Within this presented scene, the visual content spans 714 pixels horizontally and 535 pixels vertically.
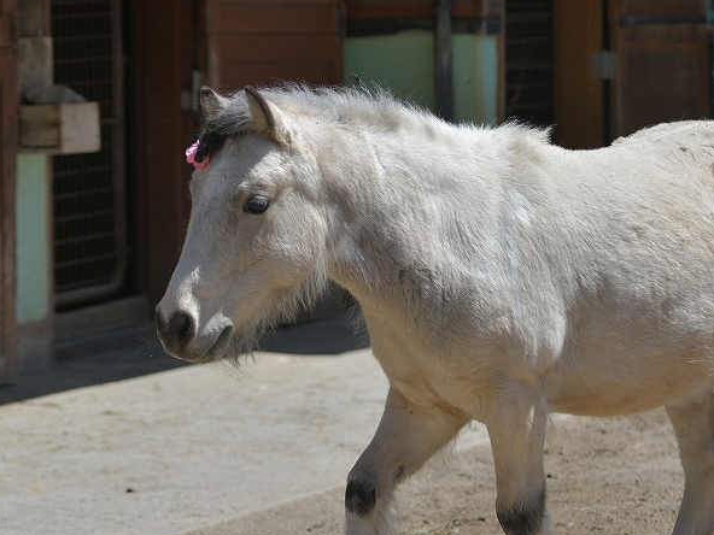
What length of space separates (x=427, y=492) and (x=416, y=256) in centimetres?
409

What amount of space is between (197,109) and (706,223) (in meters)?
7.83

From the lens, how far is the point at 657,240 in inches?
284

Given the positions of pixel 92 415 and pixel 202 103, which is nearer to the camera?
pixel 202 103

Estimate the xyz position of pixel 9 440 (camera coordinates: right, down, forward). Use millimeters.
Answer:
(-1526, 759, 11421)

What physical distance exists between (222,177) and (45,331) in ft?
26.1

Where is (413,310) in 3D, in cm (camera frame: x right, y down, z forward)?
(14, 11, 646)

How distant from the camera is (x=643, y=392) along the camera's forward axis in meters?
7.15

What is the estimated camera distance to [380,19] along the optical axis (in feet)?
55.6

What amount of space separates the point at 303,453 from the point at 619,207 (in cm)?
415

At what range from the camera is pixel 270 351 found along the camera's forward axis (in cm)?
1493

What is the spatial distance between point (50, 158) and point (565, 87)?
6.64m

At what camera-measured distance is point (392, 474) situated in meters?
7.00

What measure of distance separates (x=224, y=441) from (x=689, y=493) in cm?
372

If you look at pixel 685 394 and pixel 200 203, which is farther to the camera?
pixel 685 394

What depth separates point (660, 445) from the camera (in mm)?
11922

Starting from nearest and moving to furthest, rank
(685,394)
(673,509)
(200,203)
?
(200,203) → (685,394) → (673,509)

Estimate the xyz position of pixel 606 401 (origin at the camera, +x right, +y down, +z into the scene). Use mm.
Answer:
(678, 366, 7098)

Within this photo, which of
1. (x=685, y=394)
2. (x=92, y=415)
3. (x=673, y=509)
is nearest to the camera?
(x=685, y=394)

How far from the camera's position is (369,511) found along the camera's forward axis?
6910mm

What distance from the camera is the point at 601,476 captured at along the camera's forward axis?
10872 mm

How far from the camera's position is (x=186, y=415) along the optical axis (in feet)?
40.4

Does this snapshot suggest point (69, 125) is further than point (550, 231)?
Yes
